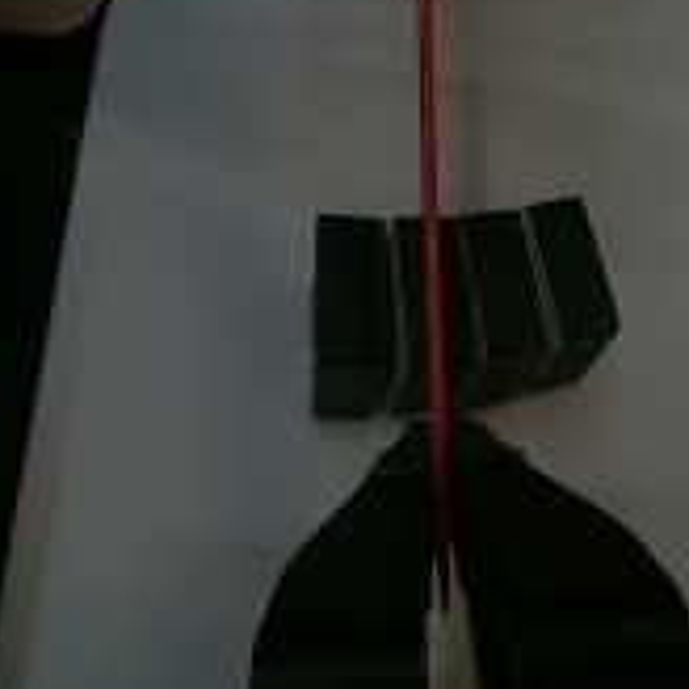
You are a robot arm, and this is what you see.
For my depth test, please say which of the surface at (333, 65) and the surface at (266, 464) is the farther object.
surface at (333, 65)

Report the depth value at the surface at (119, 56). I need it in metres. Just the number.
0.229

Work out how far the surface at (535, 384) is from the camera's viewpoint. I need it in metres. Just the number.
0.190

